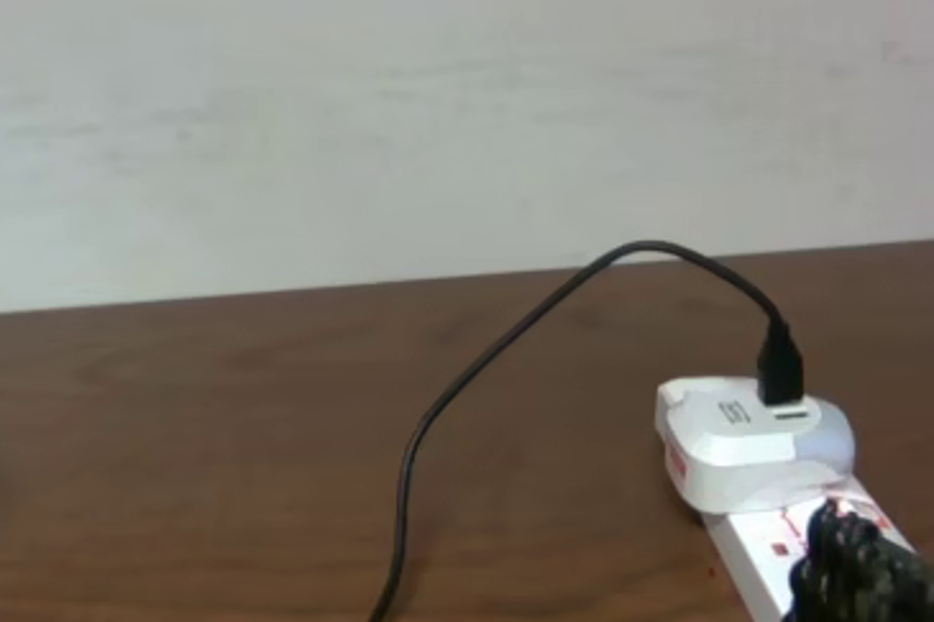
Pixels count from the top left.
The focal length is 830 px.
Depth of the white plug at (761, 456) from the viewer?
From where the picture was taken, the white plug at (761, 456) is about 12.8 inches away.
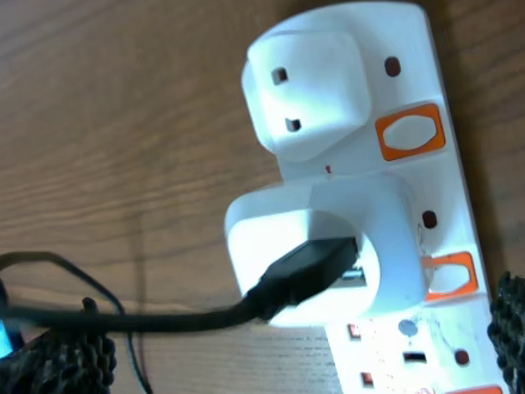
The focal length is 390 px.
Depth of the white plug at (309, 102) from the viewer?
From where the picture was taken, the white plug at (309, 102) is about 5.5 inches away.
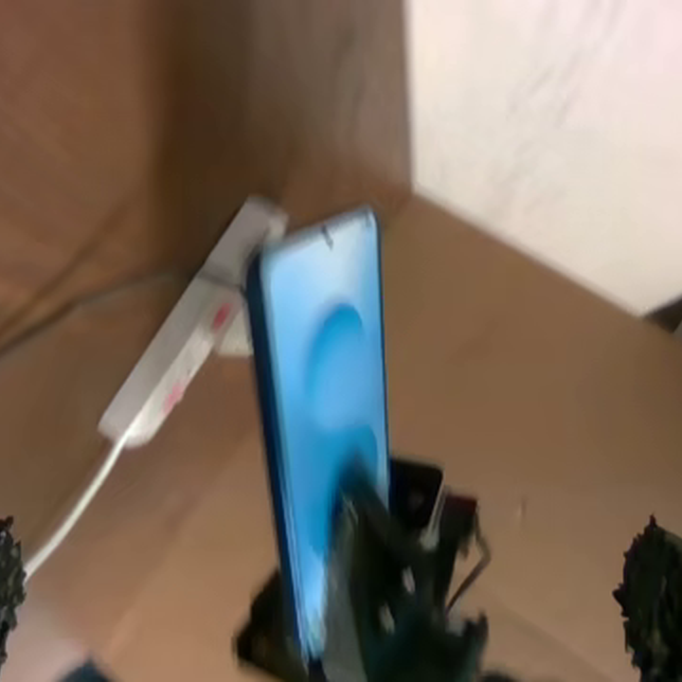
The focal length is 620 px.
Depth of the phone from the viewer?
From where the picture was taken, the phone is about 7.4 inches away.
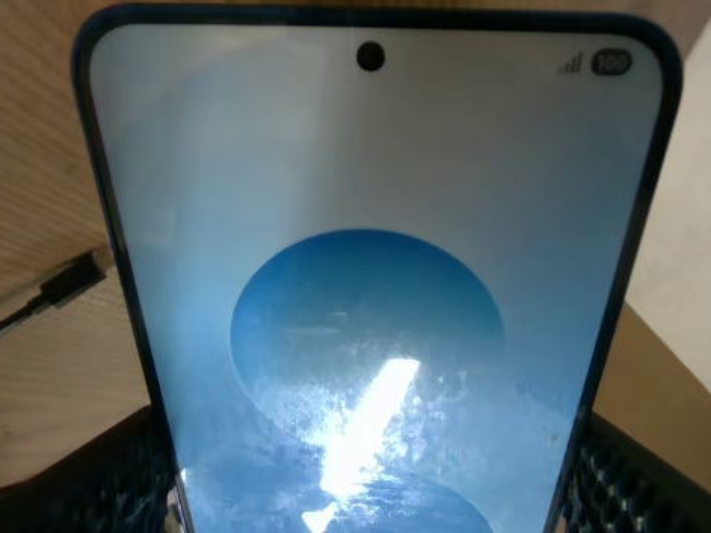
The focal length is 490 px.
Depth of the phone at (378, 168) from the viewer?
From where the picture was taken, the phone is about 2.6 inches away.
